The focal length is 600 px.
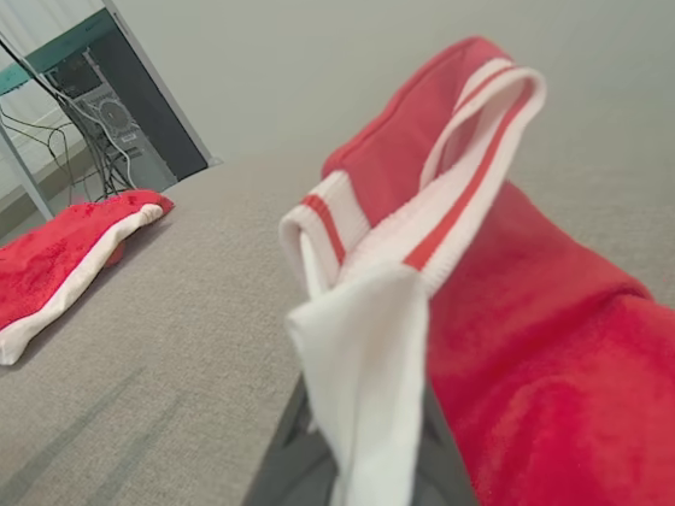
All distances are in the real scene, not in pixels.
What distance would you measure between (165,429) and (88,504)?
0.132ft

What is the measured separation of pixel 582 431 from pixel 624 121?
202mm

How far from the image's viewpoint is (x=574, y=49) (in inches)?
22.99

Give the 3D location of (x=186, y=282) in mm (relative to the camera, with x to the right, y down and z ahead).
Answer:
(-90, 18, 358)

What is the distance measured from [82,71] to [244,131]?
0.680 m

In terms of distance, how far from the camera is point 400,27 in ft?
2.232

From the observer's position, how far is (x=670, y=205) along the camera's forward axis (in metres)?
0.214

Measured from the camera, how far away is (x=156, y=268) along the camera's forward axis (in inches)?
15.77

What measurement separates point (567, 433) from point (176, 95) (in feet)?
3.052

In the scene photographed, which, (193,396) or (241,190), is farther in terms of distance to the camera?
(241,190)

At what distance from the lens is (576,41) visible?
0.577 meters

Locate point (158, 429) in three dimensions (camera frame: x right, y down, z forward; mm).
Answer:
(-75, 74, 245)

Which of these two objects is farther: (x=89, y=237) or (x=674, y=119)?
(x=89, y=237)

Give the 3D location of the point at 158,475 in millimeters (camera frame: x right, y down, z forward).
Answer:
(-68, 85, 222)

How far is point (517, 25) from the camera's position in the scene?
1.977ft

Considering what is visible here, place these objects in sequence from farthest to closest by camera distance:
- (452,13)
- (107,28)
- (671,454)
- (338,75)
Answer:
(107,28), (338,75), (452,13), (671,454)

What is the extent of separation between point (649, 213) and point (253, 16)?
0.681m

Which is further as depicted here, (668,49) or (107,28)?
(107,28)

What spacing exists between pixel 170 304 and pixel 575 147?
23.1 cm

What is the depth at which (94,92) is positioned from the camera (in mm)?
1433

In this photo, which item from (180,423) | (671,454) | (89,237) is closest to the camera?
(671,454)

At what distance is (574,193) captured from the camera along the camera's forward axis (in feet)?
0.821

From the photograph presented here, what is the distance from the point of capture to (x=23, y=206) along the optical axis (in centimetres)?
216.7
